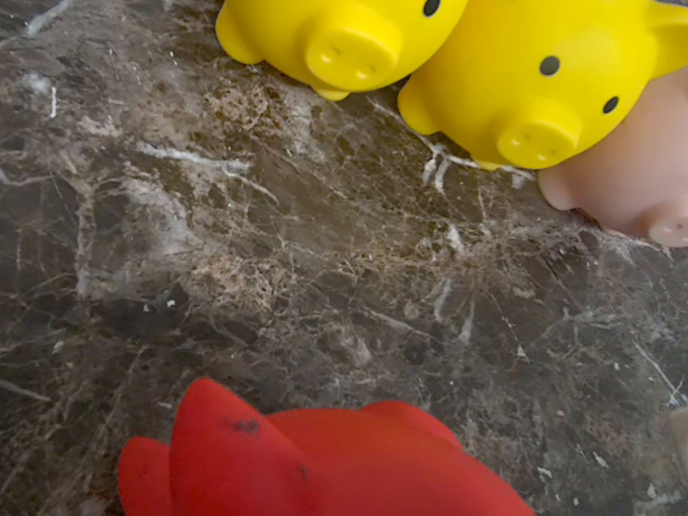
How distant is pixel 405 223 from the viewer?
0.278 metres

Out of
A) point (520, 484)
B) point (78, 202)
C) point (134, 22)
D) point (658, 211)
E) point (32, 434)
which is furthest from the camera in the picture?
point (658, 211)

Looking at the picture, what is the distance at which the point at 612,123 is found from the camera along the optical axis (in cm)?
27.9

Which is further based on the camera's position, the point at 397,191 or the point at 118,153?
the point at 397,191

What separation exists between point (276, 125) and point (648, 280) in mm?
264

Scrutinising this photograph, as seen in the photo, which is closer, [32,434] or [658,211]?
[32,434]

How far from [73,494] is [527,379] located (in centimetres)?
20.9

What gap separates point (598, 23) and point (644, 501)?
0.209 m

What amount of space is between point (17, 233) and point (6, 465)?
6.6cm

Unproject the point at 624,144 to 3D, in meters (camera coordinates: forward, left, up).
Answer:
(0.304, -0.132, 0.052)

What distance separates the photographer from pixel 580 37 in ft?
0.807

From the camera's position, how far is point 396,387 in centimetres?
23.8

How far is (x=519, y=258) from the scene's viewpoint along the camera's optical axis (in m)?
0.320

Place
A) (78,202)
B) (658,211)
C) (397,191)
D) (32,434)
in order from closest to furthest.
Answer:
(32,434)
(78,202)
(397,191)
(658,211)

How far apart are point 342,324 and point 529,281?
0.128 meters

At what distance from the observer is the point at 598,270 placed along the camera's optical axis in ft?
1.182

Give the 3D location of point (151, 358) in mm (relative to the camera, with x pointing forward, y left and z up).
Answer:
(180, 64, -31)

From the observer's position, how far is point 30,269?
167mm

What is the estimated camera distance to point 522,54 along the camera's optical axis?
24.7cm

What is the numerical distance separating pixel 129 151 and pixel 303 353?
3.79 inches

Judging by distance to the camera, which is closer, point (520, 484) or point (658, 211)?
point (520, 484)

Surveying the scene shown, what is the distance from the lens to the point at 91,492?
156 millimetres

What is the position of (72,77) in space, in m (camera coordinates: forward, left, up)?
(0.200, 0.102, 0.063)
